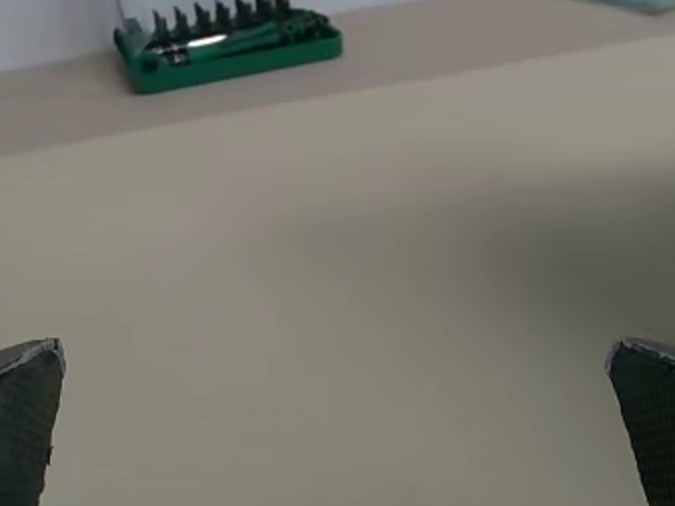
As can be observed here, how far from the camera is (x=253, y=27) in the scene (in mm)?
582

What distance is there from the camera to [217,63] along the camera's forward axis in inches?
21.88

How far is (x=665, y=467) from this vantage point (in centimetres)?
9.2

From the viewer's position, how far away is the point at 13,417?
8.2 cm

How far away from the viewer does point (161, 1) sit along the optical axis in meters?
0.639

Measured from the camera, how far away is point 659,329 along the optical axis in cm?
26.0
